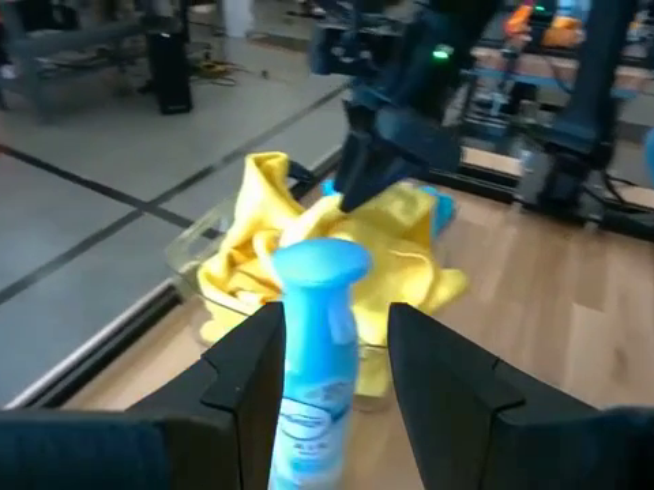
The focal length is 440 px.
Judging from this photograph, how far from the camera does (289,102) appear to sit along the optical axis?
12.378 feet

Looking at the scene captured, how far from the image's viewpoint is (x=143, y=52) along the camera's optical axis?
12.490 ft

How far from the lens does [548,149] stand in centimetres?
67.8

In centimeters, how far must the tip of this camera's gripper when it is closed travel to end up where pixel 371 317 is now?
26.3

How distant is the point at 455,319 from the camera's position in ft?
1.718

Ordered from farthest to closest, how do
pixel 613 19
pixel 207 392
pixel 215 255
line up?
1. pixel 613 19
2. pixel 215 255
3. pixel 207 392

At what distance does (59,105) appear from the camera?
344.7 centimetres

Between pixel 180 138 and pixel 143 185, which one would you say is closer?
pixel 143 185

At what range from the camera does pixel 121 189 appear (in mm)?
2462

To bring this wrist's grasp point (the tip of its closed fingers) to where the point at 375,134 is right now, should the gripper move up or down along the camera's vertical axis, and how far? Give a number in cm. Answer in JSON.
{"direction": "up", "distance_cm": 9.6}

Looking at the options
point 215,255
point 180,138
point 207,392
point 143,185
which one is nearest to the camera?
point 207,392

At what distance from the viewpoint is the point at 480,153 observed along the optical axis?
0.889 meters

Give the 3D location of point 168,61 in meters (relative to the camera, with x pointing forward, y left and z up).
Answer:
(3.288, 1.211, 1.395)

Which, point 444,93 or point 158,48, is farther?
point 158,48

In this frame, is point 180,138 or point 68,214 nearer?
point 68,214

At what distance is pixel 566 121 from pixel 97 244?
201.4cm

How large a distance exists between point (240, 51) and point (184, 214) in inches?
135.42

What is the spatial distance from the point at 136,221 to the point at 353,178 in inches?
83.75

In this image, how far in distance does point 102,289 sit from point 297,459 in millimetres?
1772

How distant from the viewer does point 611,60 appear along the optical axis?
54.4 cm

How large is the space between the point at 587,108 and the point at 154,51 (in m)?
3.344

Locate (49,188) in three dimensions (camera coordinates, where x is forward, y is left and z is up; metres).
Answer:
(2.431, 1.594, 0.326)

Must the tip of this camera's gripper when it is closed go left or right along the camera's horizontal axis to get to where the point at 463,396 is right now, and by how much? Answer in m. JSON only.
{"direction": "right", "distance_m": 0.017}

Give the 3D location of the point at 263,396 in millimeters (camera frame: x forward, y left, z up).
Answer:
(74, 11, -26)

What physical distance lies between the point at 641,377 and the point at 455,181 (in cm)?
40.9

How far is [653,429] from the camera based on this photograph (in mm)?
38

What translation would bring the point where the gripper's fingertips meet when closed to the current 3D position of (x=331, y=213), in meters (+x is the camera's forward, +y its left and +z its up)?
(0.252, 0.000, 0.046)
